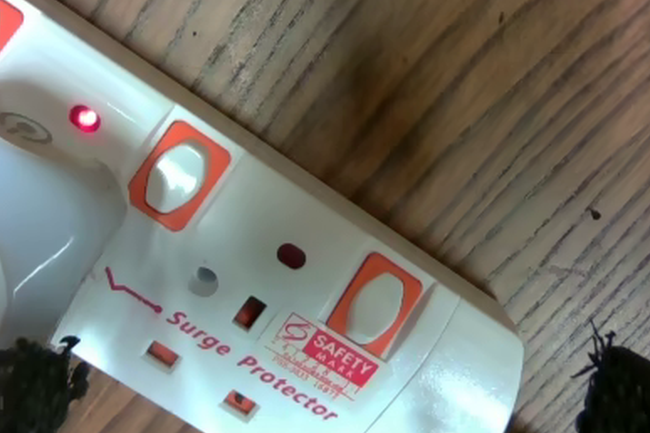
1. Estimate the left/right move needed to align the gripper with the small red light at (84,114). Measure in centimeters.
left: 5.4 centimeters
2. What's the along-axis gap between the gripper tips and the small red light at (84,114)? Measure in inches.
1.6 inches
